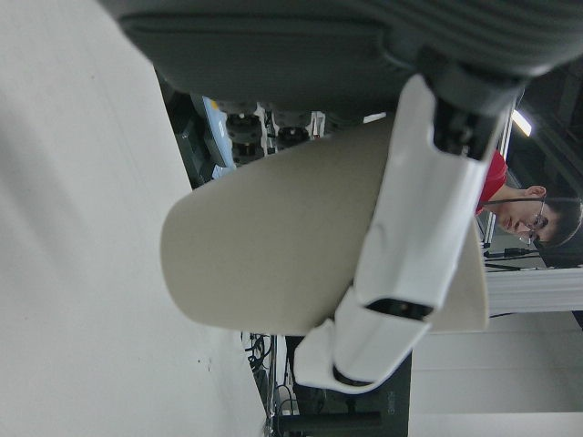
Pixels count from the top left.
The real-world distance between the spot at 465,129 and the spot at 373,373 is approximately 0.061 metres.
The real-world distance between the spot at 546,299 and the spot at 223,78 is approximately 0.680 metres.
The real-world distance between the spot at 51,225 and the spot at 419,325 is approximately 0.305 metres.
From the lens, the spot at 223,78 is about 0.087 metres away.
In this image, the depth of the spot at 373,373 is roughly 0.101 metres.
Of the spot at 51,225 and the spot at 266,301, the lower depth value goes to the spot at 266,301.
